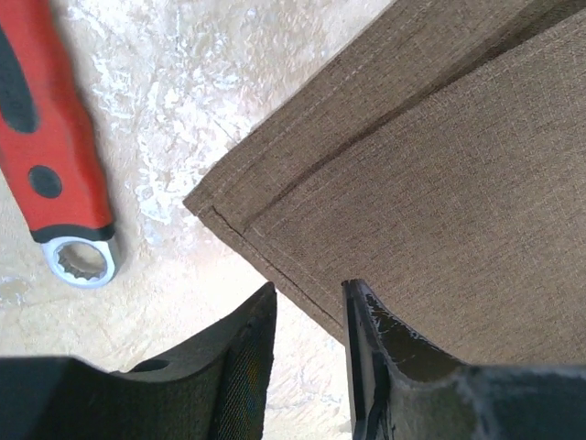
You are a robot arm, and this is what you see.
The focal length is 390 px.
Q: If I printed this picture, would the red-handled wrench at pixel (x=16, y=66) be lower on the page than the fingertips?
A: no
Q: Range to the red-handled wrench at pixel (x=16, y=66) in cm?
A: 13.8
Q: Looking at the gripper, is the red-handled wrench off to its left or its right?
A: left
